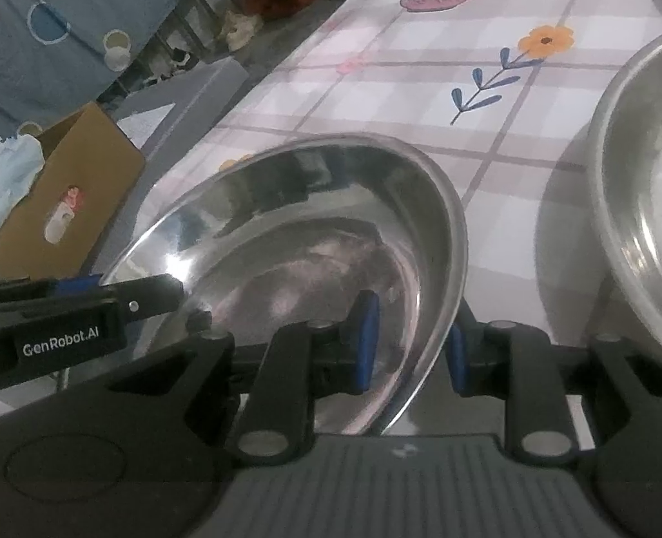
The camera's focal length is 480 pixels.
1. How far back from the lens is the point at (594, 295) (centimeters)? Number only.
15.4
2. How far back from the lens is the point at (566, 79) (centimeters)? Number only.
21.9
3. How far back from the lens is the point at (240, 113) (centimeters)? Number only.
38.0
4. How far back from the lens is the point at (365, 111) (centimeters)? Number only.
29.2
5. How far back from the lens is the point at (338, 201) (centimeters)? Number only.
20.4
6. How far back from the lens is the point at (92, 249) (centimeters)? Number only.
57.2
